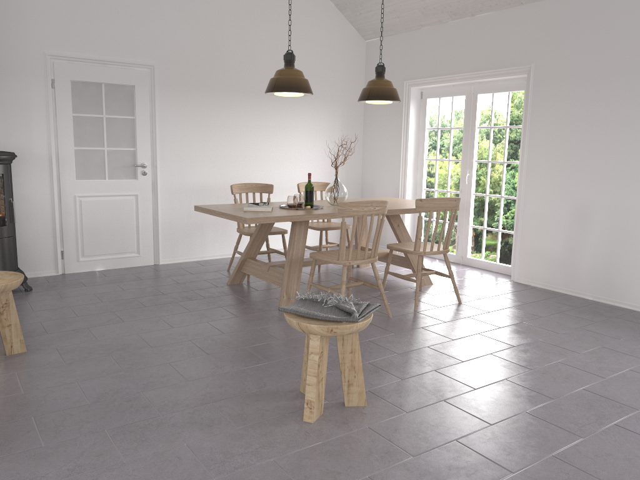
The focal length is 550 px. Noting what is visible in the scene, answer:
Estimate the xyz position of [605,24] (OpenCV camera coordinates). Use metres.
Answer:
(2.37, -1.79, 4.60)

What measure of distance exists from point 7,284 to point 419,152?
488cm

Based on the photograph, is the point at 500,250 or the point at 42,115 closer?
the point at 42,115

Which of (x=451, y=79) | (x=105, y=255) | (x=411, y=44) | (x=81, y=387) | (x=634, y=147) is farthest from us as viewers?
(x=411, y=44)

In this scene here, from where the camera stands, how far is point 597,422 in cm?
264

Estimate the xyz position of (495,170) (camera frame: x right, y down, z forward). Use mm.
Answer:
(1862, -738, 5866)

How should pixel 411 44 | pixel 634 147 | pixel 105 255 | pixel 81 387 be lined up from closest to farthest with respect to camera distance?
pixel 81 387 → pixel 634 147 → pixel 105 255 → pixel 411 44

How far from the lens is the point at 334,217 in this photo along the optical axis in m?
4.53

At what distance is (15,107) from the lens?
196 inches

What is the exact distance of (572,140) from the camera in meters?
4.91

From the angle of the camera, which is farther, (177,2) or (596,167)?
(177,2)

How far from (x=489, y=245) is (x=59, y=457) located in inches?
190

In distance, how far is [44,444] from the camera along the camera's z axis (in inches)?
92.2

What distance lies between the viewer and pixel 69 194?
211 inches

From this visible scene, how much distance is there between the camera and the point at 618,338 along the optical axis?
3.86 m

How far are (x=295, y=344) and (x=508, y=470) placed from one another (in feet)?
5.49

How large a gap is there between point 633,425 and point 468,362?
0.95 meters

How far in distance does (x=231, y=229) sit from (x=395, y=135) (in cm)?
229

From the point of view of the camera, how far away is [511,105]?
5.65m

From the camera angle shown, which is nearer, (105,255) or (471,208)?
(105,255)

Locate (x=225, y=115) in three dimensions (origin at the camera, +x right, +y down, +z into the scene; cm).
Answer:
(-105, -138, 615)

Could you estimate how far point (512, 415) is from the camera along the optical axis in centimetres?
269

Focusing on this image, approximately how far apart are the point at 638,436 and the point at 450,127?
14.4ft
